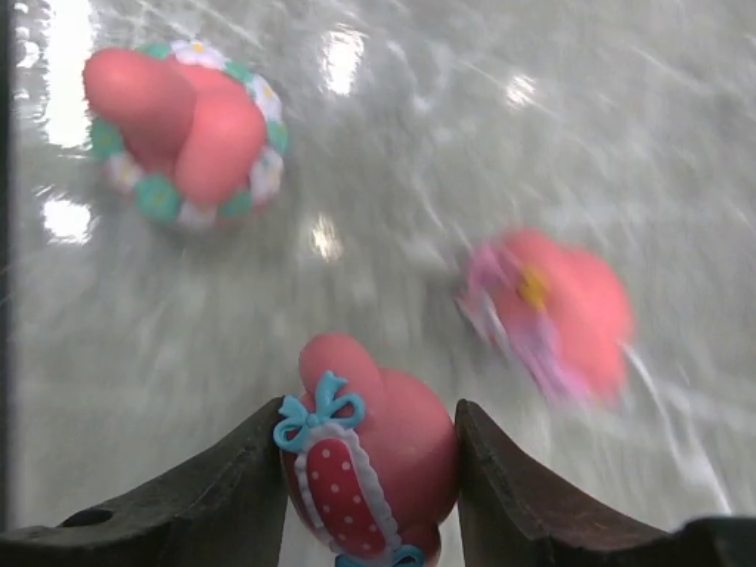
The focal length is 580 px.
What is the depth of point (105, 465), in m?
0.179
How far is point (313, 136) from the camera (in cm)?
18.2
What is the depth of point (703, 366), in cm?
24.3
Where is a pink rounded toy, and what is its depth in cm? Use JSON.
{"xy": [541, 300], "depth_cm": 15.4}
